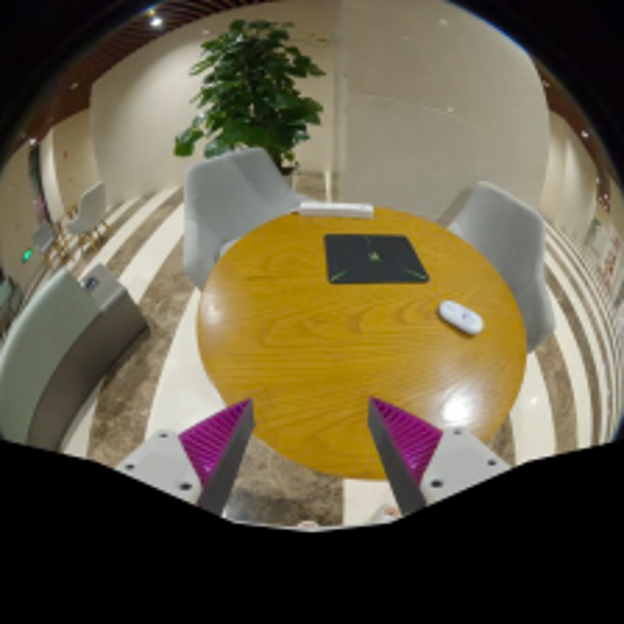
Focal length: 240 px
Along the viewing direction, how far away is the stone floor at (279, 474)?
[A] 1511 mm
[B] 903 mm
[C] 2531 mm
B
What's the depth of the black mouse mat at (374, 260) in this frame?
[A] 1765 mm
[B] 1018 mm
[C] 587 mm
C
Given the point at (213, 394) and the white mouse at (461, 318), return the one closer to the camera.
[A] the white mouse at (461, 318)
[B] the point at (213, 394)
A
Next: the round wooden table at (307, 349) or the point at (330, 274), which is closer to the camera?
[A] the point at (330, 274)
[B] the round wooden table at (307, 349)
B
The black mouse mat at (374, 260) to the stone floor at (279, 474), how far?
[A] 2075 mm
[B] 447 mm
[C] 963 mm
C
